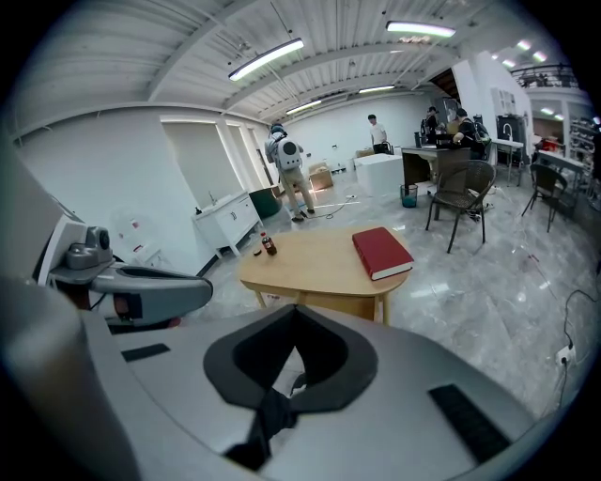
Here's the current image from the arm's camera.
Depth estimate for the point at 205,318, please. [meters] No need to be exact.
Approximately 1.16 meters.
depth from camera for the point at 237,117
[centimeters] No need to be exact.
318 centimeters from the camera.
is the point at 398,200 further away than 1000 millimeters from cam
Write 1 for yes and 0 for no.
1
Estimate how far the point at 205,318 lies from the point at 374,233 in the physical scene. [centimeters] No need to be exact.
About 164 centimeters apart.
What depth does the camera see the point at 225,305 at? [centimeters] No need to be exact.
Looks like 125 centimeters.
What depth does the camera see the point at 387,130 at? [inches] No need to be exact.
Somewhere near 155 inches.
